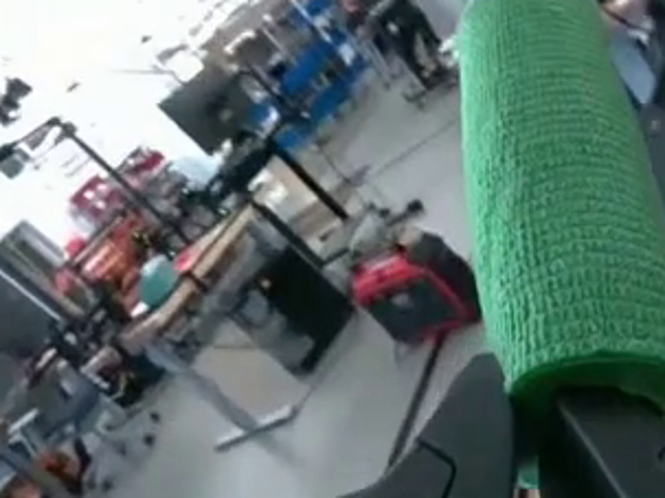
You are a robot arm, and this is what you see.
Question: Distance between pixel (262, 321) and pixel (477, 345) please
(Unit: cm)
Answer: ~149.2 centimeters

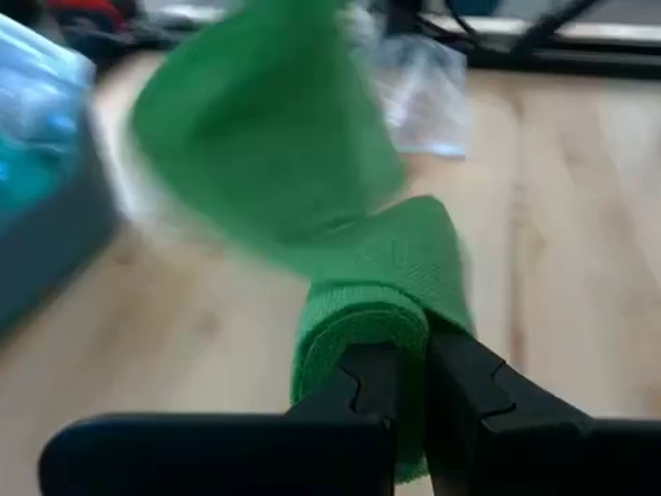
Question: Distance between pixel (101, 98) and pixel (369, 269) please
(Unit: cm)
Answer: ~55.4 centimeters

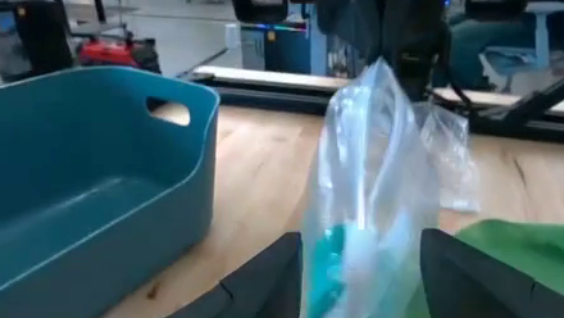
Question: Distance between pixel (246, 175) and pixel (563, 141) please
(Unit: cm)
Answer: ~41.1 centimeters

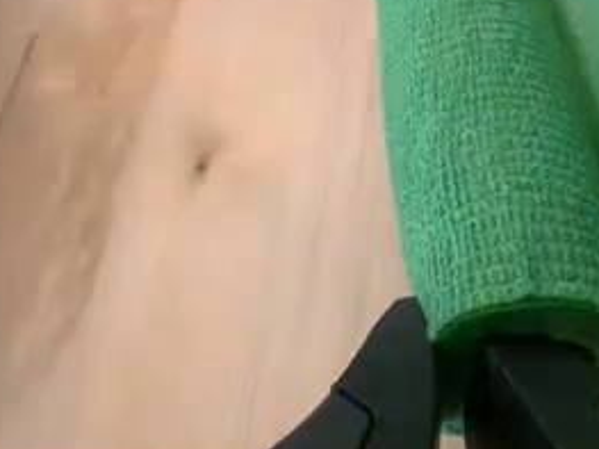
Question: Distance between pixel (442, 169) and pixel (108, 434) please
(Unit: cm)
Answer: ~11.1 centimeters

